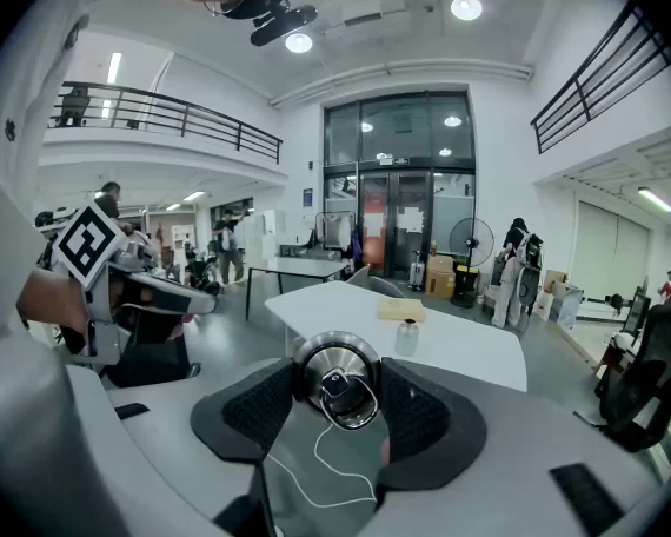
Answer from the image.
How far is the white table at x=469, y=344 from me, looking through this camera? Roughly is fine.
55 cm
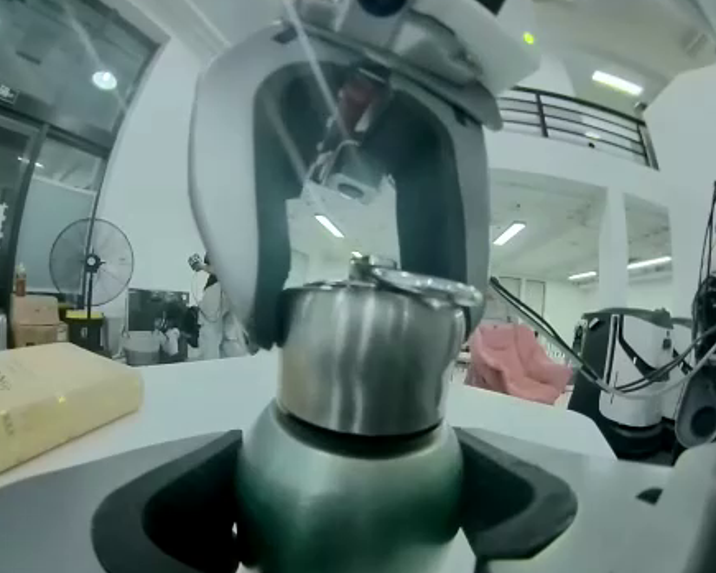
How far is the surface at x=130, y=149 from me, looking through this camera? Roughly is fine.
219 cm
